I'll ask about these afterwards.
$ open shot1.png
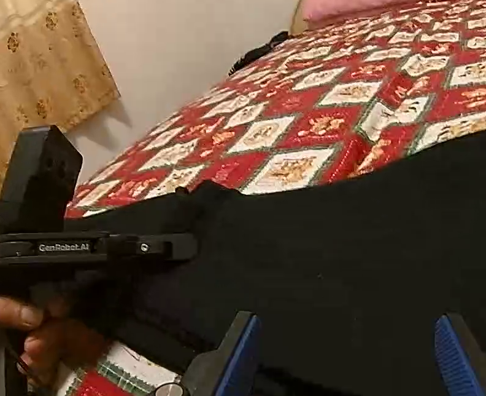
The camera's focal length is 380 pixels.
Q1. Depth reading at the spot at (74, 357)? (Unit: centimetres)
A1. Around 26.7 cm.

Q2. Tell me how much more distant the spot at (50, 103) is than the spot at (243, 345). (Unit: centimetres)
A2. Roughly 136.8 cm farther from the camera.

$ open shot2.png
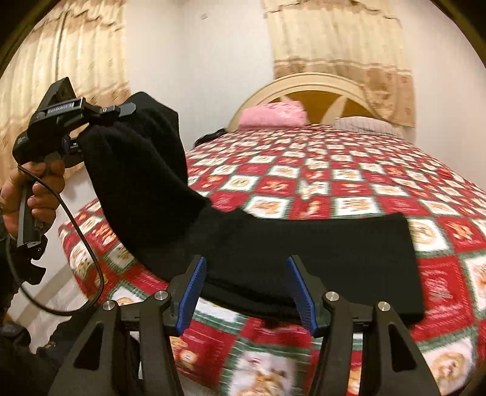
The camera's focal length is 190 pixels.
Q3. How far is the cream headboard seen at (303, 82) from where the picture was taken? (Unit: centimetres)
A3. Around 145.6 cm.

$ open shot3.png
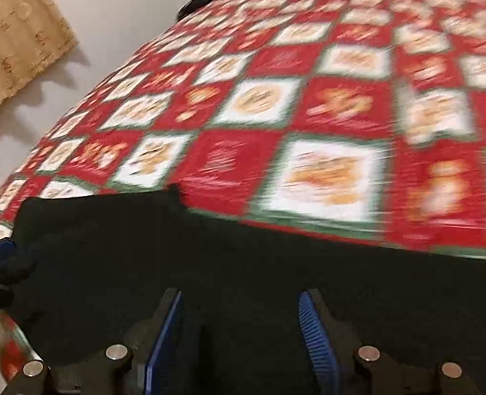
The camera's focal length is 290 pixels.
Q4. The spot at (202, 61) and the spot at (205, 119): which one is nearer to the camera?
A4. That would be the spot at (205, 119).

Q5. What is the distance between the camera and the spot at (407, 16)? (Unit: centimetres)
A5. Maybe 38.2 cm.

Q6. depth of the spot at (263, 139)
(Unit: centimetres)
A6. That's 26.1 cm.

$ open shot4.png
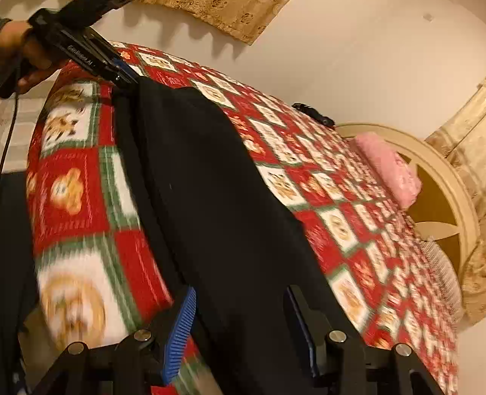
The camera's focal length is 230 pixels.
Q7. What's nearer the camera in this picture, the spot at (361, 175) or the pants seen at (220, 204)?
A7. Should be the pants seen at (220, 204).

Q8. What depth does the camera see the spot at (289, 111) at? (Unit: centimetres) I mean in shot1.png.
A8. That's 50.8 cm.

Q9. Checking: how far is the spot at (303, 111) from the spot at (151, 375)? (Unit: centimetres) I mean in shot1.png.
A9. Close to 38.1 cm.

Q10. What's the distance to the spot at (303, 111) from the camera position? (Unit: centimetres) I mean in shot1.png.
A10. It's about 48.8 cm away.

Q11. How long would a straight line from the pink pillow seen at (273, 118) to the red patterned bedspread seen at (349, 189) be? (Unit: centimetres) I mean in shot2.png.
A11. Around 126.1 cm, point to point.

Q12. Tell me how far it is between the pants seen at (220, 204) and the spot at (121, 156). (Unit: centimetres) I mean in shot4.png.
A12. Straight line: 10.1 cm.

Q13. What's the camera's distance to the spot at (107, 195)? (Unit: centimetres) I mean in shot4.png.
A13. 15.6 cm or so.

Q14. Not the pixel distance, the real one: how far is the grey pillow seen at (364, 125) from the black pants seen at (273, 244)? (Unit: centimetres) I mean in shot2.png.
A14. My estimate is 153.3 cm.

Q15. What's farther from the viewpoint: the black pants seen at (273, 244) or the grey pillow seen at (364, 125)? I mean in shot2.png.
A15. The grey pillow lies farther out.

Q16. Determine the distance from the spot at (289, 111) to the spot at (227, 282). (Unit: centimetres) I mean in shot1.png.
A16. Around 34.6 cm.

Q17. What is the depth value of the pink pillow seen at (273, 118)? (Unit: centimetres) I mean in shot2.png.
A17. 140.1 cm from the camera.

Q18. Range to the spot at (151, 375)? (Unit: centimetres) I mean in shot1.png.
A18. Estimated at 21.1 cm.

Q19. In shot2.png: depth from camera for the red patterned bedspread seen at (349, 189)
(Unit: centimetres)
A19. The depth is 36.2 cm.

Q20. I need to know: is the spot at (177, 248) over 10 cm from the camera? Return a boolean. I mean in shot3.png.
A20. True

